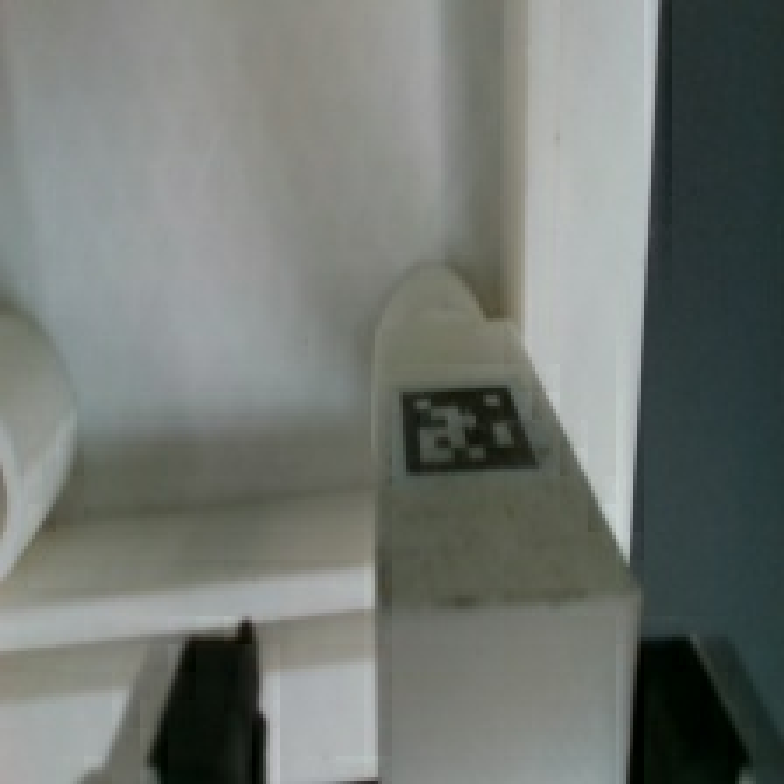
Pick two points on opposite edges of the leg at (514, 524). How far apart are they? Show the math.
True size ≈ 3.2 cm
Endpoints: (377, 527), (608, 523)
Size in the image = √((608 − 377)² + (527 − 523)²) = 231 px
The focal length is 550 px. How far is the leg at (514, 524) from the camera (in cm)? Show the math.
Depth = focal length × true size / size in the image = 550 × 3.2 / 231 = 7.6 cm
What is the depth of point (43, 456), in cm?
14.1
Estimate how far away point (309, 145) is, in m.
0.143
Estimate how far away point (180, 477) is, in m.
0.158
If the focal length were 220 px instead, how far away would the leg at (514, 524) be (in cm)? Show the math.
Depth = focal length × true size / size in the image = 220 × 3.2 / 231 = 3.0 cm
